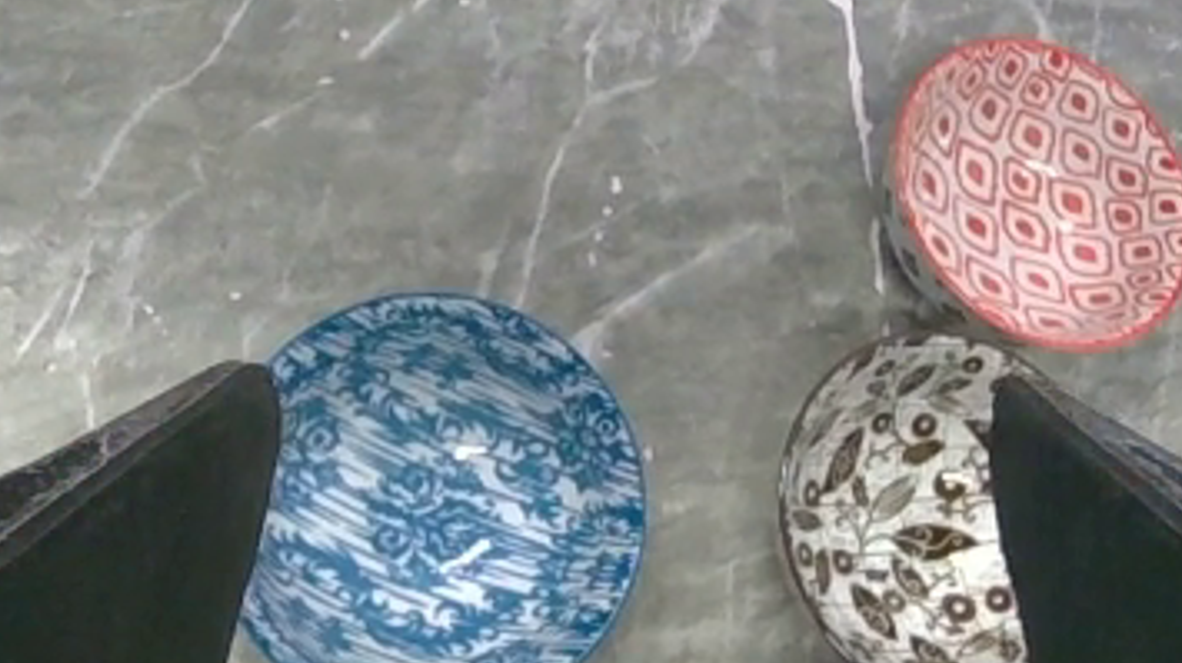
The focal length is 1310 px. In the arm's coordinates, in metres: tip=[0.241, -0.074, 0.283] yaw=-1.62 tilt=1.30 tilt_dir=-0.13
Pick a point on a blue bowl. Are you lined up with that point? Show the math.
Blue bowl: pixel (454, 528)
Spot straight below the gripper: (400, 648)
Error right in the image ≈ 0.015 m
Error up in the image ≈ 0.038 m
Image right, in the arm's axes = (cos(yaw), sin(yaw)) = (cos(-1.62), sin(-1.62)) = (-0.049, -0.999)
Image up, in the arm's axes = (-sin(yaw), cos(yaw)) = (0.999, -0.049)
Move = error right * image right + error up * image up = 0.015 * (-0.049, -0.999) + 0.038 * (0.999, -0.049) = (0.037, -0.017) m
New position = tip + move = (0.241, -0.074) + (0.037, -0.017) = (0.278, -0.091) m
Distance to move = sqrt(0.037^2 + (-0.017)^2) = 0.041 m
Lined up (within 0.02 m)? 0.041 >= 0.02, so no
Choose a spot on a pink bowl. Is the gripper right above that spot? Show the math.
Pink bowl: pixel (1037, 201)
Spot straight below the gripper: (400, 648)
Error right in the image ≈ 0.212 m
Error up in the image ≈ 0.161 m
Image right, in the arm's axes = (cos(yaw), sin(yaw)) = (cos(-1.62), sin(-1.62)) = (-0.049, -0.999)
Image up, in the arm's axes = (-sin(yaw), cos(yaw)) = (0.999, -0.049)
Move = error right * image right + error up * image up = 0.212 * (-0.049, -0.999) + 0.161 * (0.999, -0.049) = (0.150, -0.220) m
New position = tip + move = (0.241, -0.074) + (0.150, -0.220) = (0.391, -0.294) m
Distance to move = sqrt(0.150^2 + (-0.220)^2) = 0.266 m
Lined up (within 0.02 m)? 0.266 >= 0.02, so no
